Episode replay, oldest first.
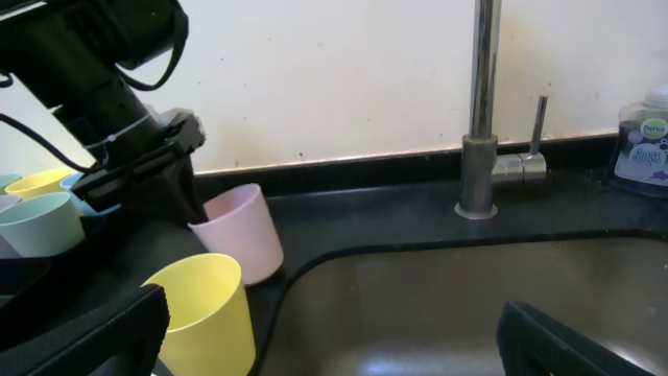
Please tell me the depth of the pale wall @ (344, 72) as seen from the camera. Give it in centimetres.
Looks like 46.5 cm.
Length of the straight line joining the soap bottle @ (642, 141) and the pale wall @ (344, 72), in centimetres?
36.0 cm or so.
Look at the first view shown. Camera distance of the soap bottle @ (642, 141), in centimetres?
Close to 38.2 cm.
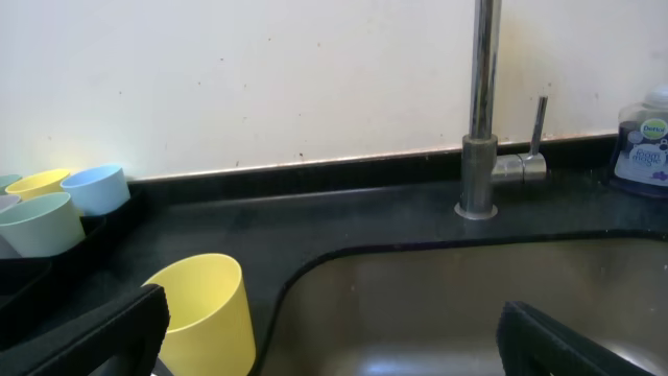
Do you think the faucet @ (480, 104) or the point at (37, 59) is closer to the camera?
The faucet @ (480, 104) is closest.
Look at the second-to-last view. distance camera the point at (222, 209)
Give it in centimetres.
33.9 cm.
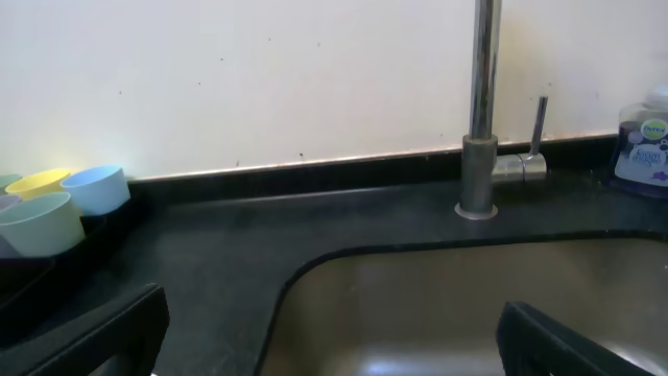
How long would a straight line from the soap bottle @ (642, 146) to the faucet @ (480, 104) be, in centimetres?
19.9 cm or so.
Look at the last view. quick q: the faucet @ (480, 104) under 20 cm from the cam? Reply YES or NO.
NO
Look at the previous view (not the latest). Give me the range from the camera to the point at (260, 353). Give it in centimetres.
26.4 cm, roughly.
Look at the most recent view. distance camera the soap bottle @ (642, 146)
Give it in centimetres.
Around 38.3 cm.
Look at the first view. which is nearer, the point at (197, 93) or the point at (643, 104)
It looks like the point at (643, 104) is nearer.
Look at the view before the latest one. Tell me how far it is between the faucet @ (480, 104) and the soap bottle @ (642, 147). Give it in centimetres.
Somewhere around 19.9 cm.
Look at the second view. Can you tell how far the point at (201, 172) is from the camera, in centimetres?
It's 54.2 cm away.
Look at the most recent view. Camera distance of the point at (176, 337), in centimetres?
The point at (176, 337) sits about 29.3 cm away.
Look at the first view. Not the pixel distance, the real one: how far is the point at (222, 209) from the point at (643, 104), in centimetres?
Just about 49.3 cm.
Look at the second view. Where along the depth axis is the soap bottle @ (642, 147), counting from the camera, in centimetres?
The camera is 38.3 cm from the soap bottle @ (642, 147).
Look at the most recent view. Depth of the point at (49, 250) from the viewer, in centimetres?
41.6 cm from the camera.
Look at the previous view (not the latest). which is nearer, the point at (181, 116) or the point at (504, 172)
It looks like the point at (504, 172) is nearer.
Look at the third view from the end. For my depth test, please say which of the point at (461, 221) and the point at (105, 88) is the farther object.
the point at (461, 221)
